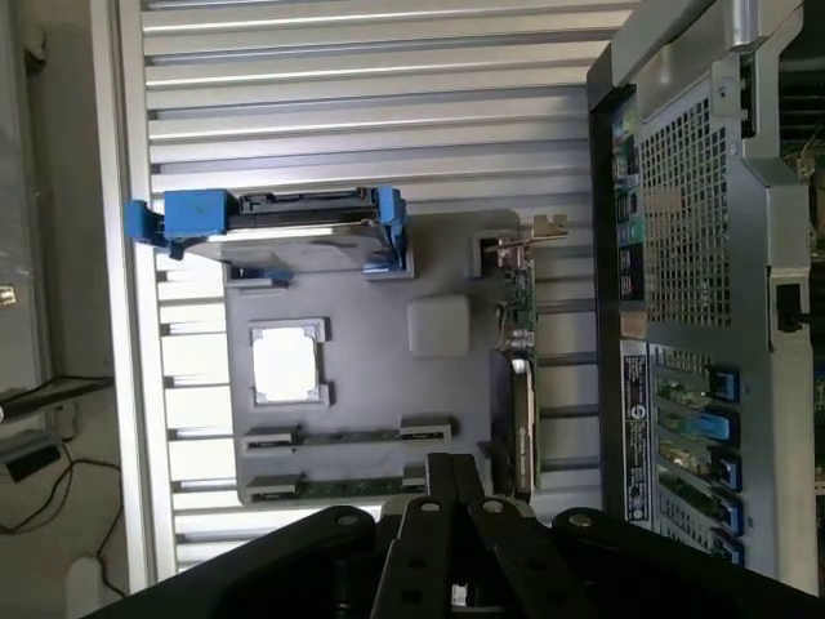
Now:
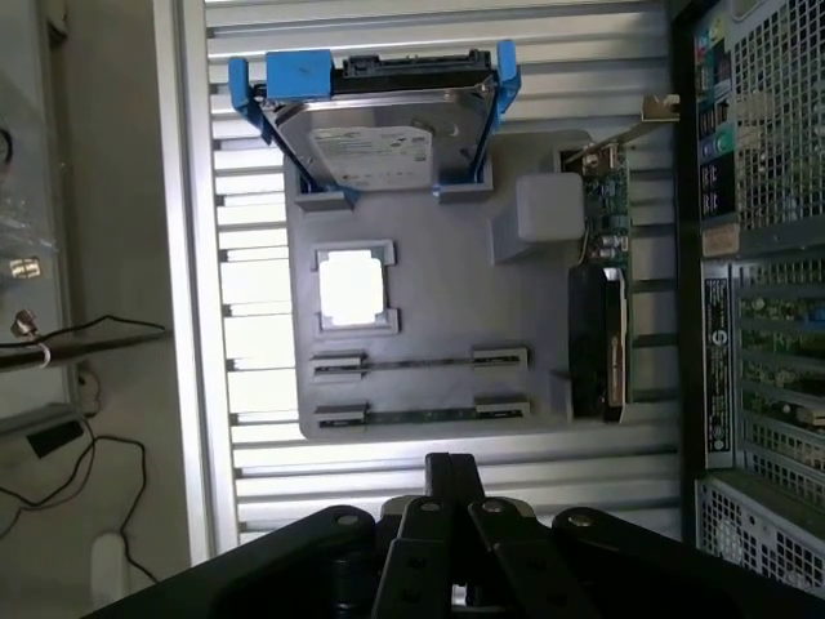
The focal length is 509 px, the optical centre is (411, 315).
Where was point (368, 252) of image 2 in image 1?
[300, 330]
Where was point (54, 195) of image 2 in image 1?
[31, 222]
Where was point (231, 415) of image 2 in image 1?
[173, 483]
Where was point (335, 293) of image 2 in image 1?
[269, 370]
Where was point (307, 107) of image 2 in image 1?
[207, 239]
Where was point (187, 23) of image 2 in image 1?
[128, 106]
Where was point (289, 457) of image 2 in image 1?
[228, 523]
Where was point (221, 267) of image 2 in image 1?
[162, 341]
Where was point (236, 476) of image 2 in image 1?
[177, 541]
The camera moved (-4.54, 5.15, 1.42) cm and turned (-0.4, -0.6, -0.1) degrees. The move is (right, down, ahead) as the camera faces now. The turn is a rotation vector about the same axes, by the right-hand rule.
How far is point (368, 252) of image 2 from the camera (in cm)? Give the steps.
In image 1: (300, 330)
Lens distortion: small
Corrected for the turn = (300, 330) rotated by (0.4, 0.6, 0.1) degrees = (306, 326)
Parallax in y = 326 − 252 = 74 px
Pixels from centre = 326 − 315 = 11 px
Depth = (focal length × move down − pixels from centre × move ahead) / parallax = (509 × 5.15 − 11 × 1.42) / 74 = (2621.35 − 15.62) / 74 = 2605.73 / 74 = 35.2 cm
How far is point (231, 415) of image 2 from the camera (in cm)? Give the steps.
In image 1: (173, 483)
Lens distortion: small
Corrected for the turn = (173, 483) rotated by (0.4, 0.6, 0.1) degrees = (180, 478)
Parallax in y = 478 − 415 = 63 px
Pixels from centre = 478 − 315 = 163 px
Depth = (focal length × move down − pixels from centre × move ahead) / parallax = (509 × 5.15 − 163 × 1.42) / 63 = (2621.35 − 231.46) / 63 = 2389.89 / 63 = 37.9 cm
